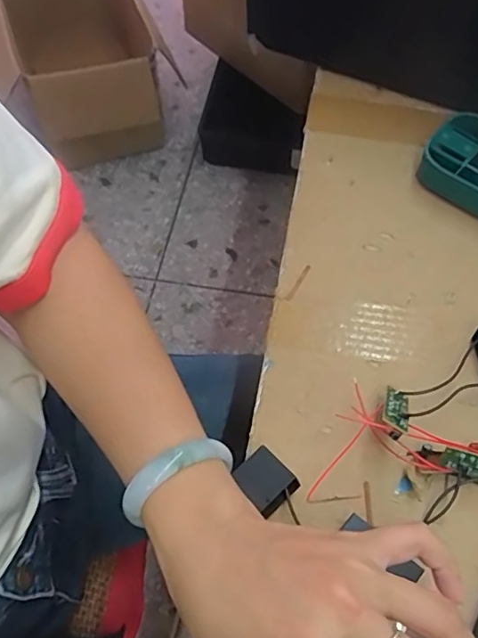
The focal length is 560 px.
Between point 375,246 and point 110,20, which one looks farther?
point 110,20

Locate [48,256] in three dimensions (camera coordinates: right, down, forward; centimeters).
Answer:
(-10.5, -3.1, 33.3)

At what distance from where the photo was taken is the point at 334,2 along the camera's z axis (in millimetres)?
465

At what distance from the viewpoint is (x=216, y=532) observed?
0.815 feet

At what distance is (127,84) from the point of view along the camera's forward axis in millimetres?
1385

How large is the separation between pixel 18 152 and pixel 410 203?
0.887ft

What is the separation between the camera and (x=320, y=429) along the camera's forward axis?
33.5 cm

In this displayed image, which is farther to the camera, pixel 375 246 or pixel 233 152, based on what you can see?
pixel 233 152

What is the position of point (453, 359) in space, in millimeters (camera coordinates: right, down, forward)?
(141, 29, 358)

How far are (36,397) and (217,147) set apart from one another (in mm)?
1189

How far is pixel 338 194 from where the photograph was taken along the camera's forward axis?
1.438 ft

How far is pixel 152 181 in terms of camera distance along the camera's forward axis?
1.500 metres

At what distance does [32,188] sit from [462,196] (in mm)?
288

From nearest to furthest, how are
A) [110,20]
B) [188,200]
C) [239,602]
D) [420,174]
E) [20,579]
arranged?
[239,602] → [20,579] → [420,174] → [188,200] → [110,20]

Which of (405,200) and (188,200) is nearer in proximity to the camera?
(405,200)

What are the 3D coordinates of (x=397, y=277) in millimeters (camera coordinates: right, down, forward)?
(113, -25, 398)

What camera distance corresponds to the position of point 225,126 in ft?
4.820

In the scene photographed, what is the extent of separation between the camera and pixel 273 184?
1.469 meters

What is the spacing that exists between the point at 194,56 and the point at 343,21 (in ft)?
4.436

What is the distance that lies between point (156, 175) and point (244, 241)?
31.6cm

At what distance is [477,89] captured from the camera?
44.1 centimetres

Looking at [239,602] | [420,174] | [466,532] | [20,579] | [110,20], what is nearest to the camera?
[239,602]

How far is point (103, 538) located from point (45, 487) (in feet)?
0.371
